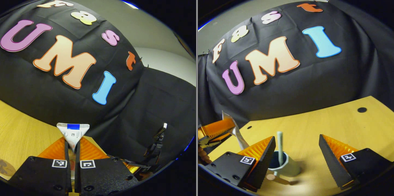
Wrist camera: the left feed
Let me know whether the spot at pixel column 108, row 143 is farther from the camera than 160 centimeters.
Nope
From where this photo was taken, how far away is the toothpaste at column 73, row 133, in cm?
The camera is 11.2 centimeters from the toothpaste at column 73, row 133.
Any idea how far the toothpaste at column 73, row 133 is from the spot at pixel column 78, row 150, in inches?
~1.3 inches
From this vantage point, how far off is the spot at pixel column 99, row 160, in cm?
Somewhere near 6.7 centimeters.
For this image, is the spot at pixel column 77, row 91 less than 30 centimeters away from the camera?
Nope
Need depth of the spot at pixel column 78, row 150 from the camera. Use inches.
3.4 inches, roughly.
